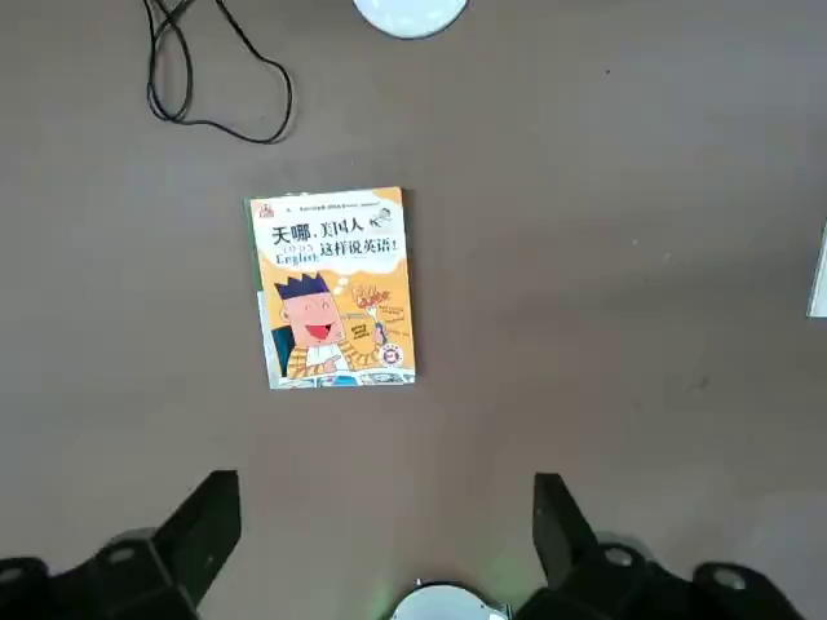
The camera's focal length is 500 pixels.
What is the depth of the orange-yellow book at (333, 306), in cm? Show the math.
Physical span ≈ 23.2 cm
Opposite edges: (325, 194), (340, 386)
Span in pixels = √((340 - 325)² + (386 - 194)²) = 193 px
Depth = focal length · physical span / span in pixels = 500 · 23.2 / 193 = 60.1 cm
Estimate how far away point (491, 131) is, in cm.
57.2
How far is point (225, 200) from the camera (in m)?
0.599
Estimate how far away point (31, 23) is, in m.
0.558
